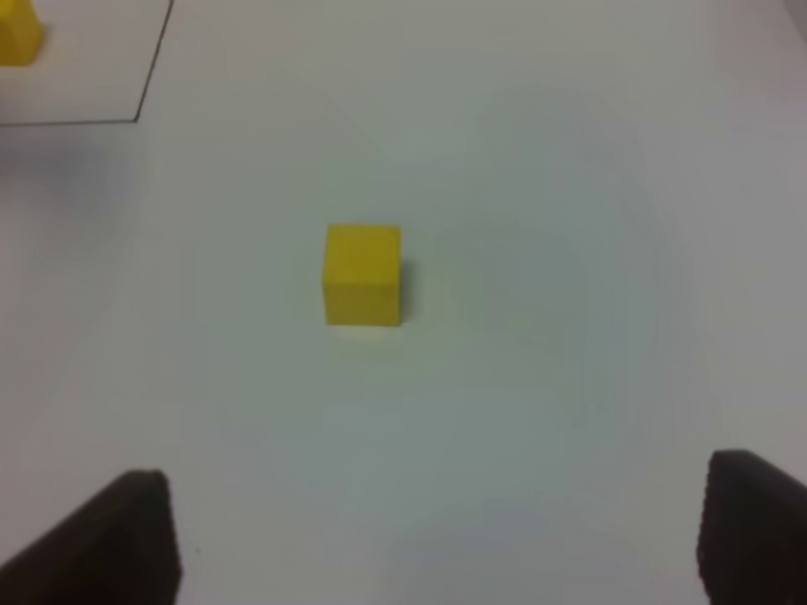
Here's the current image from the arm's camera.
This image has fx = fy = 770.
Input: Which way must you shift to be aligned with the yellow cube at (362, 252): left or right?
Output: left
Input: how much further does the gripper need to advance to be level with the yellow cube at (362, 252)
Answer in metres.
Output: 0.278 m
